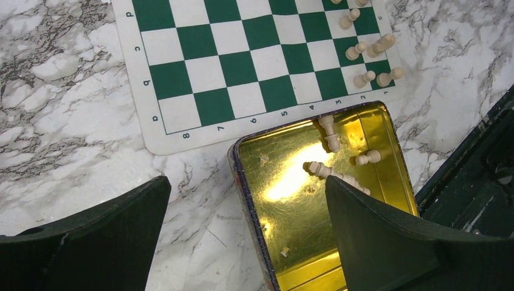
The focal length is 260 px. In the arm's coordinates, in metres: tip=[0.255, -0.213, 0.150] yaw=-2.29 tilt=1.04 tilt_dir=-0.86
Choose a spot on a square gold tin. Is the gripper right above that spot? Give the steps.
Square gold tin: pixel (282, 192)
Where the gripper would land: (221, 184)
Error right in the picture: about 0.067 m
Error up in the picture: about -0.008 m
Picture right, in the arm's axes = (cos(yaw), sin(yaw)) = (cos(-2.29), sin(-2.29)) = (-0.659, -0.752)
Picture up, in the arm's axes = (-sin(yaw), cos(yaw)) = (0.752, -0.659)
Move = error right * picture right + error up * picture up = 0.067 * (-0.659, -0.752) + (-0.008) * (0.752, -0.659) = (-0.050, -0.045) m
Target = tip + move = (0.255, -0.213) + (-0.050, -0.045) = (0.205, -0.258) m
Distance to move = sqrt((-0.050)^2 + (-0.045)^2) = 0.067 m
Lined up (within 0.02 m)? 0.067 >= 0.02, so no
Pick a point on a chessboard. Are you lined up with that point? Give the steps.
Chessboard: pixel (240, 66)
Where the gripper would land: (221, 184)
Error right in the picture: about 0.017 m
Error up in the picture: about 0.131 m
Picture right, in the arm's axes = (cos(yaw), sin(yaw)) = (cos(-2.29), sin(-2.29)) = (-0.659, -0.752)
Picture up, in the arm's axes = (-sin(yaw), cos(yaw)) = (0.752, -0.659)
Move = error right * picture right + error up * picture up = 0.017 * (-0.659, -0.752) + 0.131 * (0.752, -0.659) = (0.087, -0.099) m
Target = tip + move = (0.255, -0.213) + (0.087, -0.099) = (0.342, -0.312) m
Distance to move = sqrt(0.087^2 + (-0.099)^2) = 0.132 m
Lined up (within 0.02 m)? 0.132 >= 0.02, so no
